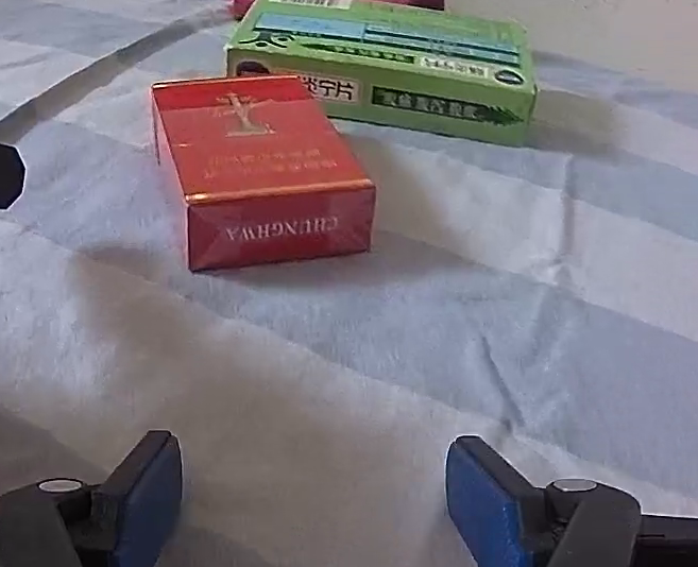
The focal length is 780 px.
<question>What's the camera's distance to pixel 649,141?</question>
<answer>325 mm</answer>
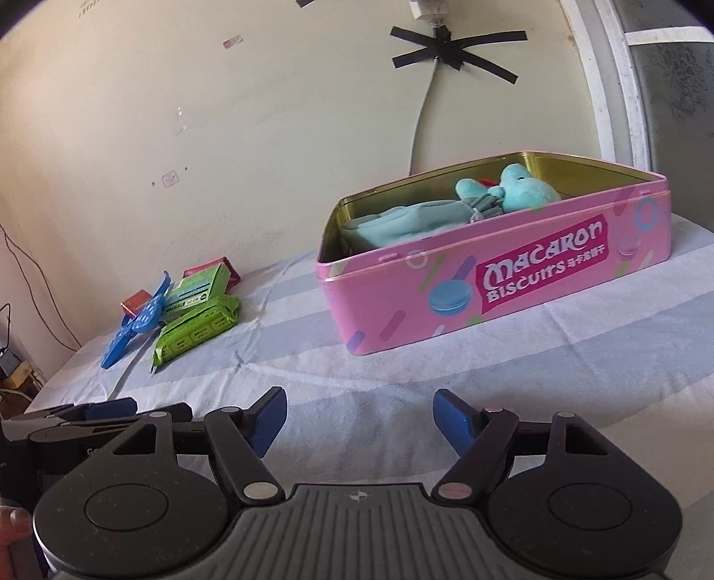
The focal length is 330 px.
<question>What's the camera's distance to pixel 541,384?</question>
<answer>154 mm</answer>
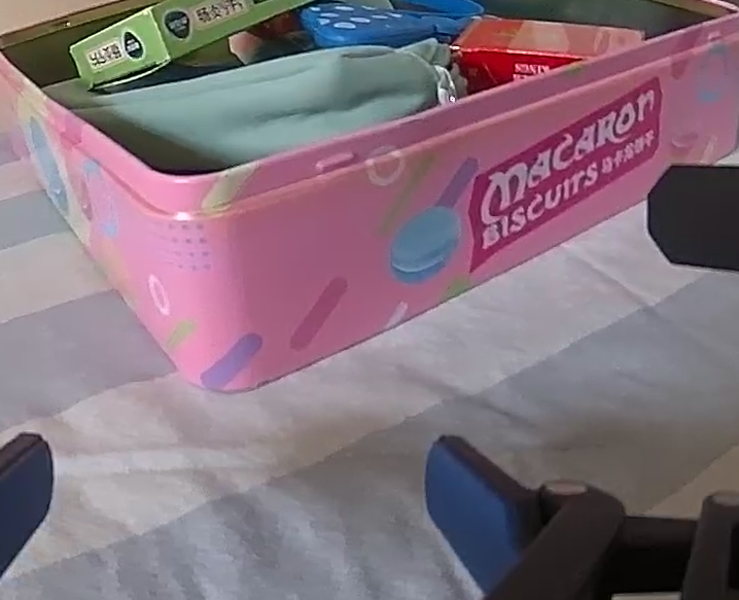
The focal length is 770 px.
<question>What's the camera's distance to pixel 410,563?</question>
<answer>176 mm</answer>
